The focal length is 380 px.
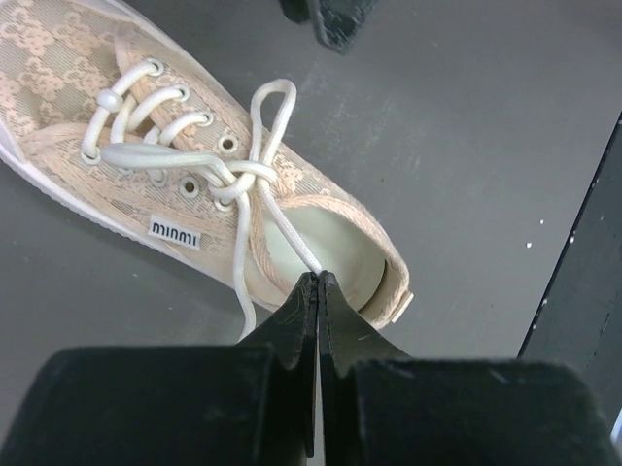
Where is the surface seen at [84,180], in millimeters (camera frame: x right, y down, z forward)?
(-101, -23, 164)

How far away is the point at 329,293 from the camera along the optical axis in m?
0.119

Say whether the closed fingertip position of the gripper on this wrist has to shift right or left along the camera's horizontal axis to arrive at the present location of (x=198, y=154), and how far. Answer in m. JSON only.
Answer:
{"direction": "left", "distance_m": 0.041}

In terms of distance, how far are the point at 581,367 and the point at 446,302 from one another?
0.478 ft

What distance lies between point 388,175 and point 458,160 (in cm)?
5.5

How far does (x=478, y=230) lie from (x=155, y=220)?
8.67 inches

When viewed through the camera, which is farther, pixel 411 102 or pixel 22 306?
pixel 411 102

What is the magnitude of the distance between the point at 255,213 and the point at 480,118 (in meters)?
0.196

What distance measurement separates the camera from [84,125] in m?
0.159

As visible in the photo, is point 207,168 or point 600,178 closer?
point 207,168

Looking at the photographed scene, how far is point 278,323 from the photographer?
9.4 cm

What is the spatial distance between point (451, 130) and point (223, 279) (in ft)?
0.618

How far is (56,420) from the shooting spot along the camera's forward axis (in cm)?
3.0

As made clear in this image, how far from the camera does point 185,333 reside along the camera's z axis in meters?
0.229

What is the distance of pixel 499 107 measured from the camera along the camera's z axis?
272 mm

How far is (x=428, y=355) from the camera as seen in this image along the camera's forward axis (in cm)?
27.6

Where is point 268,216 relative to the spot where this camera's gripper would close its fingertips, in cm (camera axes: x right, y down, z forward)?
(-2.1, -2.7, 1.3)

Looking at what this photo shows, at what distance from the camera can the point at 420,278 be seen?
0.268 metres

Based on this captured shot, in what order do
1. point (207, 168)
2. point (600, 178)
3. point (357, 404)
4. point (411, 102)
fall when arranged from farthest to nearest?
point (600, 178) → point (411, 102) → point (207, 168) → point (357, 404)

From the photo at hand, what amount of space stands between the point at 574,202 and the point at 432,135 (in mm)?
137

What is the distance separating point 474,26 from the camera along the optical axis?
0.261 metres

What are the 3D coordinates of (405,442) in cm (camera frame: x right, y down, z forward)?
(0.7, 1.6, 2.9)

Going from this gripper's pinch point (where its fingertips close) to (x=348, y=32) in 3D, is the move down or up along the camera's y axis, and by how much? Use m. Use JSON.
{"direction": "up", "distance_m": 0.084}

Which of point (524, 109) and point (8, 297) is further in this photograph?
point (524, 109)

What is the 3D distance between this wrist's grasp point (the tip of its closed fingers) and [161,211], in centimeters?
7.4

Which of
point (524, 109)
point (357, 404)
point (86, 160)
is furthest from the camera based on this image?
point (524, 109)

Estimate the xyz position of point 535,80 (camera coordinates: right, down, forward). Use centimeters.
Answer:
(16.2, -11.4, 27.8)
